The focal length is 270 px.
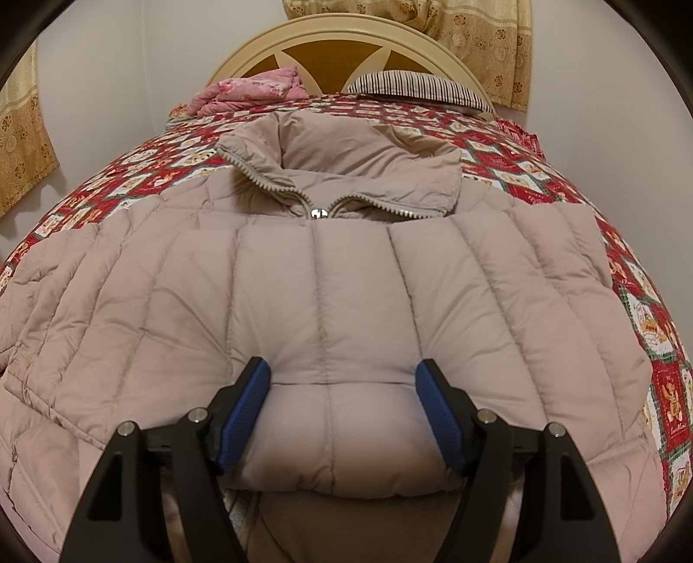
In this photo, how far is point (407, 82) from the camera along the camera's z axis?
0.847 metres

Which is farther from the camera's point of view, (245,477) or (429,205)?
(429,205)

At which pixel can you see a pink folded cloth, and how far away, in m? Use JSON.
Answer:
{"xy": [256, 93], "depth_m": 0.857}

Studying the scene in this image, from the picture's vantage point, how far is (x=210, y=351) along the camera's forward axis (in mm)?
115

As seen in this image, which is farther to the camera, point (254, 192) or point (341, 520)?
point (254, 192)

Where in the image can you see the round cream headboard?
[338, 30]

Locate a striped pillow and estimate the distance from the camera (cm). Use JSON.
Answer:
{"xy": [415, 87], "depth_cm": 84.8}

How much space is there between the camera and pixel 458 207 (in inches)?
7.90

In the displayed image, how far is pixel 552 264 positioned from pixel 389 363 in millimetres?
129

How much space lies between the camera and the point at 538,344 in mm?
97

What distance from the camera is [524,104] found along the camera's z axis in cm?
93.6

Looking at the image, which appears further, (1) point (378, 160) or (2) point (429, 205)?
(1) point (378, 160)

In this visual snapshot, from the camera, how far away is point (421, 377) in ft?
0.320

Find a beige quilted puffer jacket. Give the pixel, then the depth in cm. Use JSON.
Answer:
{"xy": [328, 269], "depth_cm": 14.6}

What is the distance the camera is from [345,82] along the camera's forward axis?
1.115 meters

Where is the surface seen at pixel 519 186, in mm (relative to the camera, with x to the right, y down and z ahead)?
(269, -164, 307)

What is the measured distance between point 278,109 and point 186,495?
1005mm

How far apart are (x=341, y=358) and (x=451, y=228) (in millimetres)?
120

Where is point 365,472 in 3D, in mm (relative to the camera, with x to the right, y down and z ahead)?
(9, 60, 76)

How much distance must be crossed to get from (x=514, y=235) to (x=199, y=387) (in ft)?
0.690

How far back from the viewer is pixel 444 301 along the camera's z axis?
0.417 ft
